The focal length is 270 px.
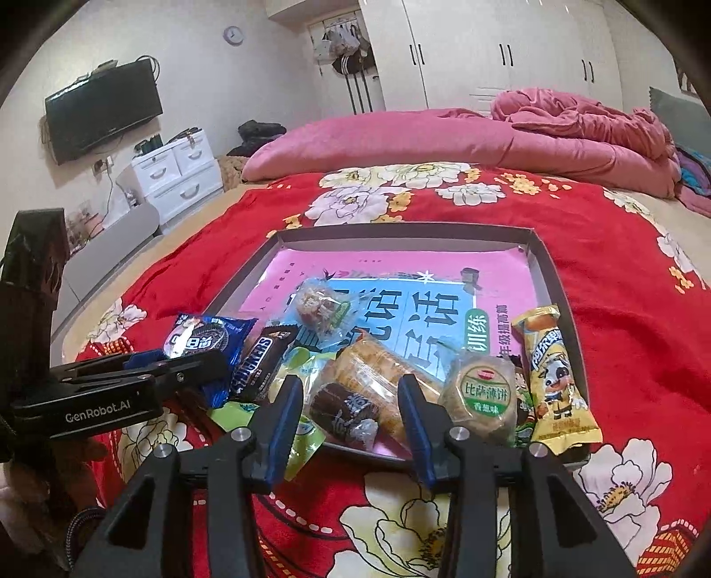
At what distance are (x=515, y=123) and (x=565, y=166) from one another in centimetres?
15.5

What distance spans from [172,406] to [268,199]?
1.494 feet

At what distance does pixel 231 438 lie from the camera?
0.234ft

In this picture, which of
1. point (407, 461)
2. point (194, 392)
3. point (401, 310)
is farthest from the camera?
point (401, 310)

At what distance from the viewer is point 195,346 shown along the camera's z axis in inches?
6.48

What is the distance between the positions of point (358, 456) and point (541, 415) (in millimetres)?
97

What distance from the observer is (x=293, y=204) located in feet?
1.543

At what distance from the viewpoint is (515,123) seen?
438mm

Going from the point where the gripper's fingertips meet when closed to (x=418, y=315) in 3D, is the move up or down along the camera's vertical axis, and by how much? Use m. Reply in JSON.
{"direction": "up", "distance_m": 0.033}

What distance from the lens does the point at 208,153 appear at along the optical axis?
1304mm

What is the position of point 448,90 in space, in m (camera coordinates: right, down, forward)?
(0.845, -1.944, 1.704)

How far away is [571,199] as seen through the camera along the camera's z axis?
0.962 ft

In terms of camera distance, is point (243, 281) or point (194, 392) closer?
point (194, 392)

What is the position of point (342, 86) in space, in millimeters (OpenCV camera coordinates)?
(-122, -2682, 2439)

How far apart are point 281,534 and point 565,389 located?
0.577 ft

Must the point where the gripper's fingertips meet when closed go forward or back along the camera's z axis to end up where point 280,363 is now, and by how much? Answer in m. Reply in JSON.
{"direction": "forward", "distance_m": 0.059}

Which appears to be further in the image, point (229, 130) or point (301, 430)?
point (229, 130)

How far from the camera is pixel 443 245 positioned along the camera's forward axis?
27.0 cm

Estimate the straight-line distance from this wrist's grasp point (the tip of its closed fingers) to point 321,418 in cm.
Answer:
2.8

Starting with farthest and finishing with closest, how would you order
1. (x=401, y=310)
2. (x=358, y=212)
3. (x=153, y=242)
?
(x=153, y=242) > (x=358, y=212) > (x=401, y=310)

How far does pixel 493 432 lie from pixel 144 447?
25.3 centimetres

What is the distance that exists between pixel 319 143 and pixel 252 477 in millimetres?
736

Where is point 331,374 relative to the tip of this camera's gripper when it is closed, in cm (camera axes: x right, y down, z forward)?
(-1.4, 0.3, 3.9)

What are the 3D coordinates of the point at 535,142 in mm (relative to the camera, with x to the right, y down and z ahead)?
(408, -377, 419)

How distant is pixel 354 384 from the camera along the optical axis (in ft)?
0.515

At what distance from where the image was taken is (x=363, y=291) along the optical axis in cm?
25.3
